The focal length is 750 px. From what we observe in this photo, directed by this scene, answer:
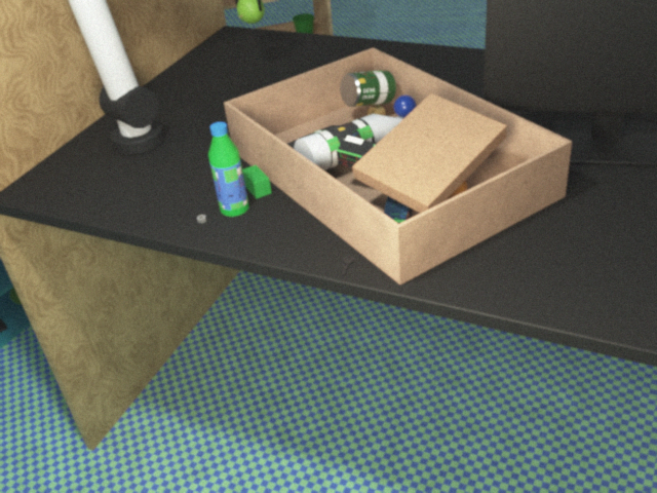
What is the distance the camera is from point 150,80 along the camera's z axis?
2.023 metres

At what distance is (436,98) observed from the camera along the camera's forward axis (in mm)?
1461

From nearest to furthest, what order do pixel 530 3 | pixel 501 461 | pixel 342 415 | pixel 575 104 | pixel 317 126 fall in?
pixel 530 3 < pixel 575 104 < pixel 317 126 < pixel 501 461 < pixel 342 415

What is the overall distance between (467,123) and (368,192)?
0.778ft

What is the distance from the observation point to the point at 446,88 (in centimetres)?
158.7

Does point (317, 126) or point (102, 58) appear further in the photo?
point (317, 126)

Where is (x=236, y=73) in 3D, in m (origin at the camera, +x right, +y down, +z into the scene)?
(-0.247, -0.465, 2.010)

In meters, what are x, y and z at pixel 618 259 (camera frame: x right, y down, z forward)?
(0.492, 0.022, 1.269)

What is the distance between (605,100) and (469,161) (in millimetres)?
367

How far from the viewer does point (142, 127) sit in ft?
5.509

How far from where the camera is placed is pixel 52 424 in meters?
2.194

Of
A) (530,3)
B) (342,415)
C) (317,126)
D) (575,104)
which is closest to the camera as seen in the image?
(530,3)

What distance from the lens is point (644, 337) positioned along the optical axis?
1123mm

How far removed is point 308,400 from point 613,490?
84.6 cm

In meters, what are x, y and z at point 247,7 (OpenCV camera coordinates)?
(-0.196, -0.580, 1.817)

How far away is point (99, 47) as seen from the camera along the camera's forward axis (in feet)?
5.110

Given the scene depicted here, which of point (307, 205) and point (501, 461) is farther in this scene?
point (501, 461)

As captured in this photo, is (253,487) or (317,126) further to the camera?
(253,487)

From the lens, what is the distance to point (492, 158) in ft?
5.091

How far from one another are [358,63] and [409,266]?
0.683 metres

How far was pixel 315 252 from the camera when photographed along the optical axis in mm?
1359

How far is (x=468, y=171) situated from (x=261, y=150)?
439 mm

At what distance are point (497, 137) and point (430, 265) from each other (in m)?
0.283
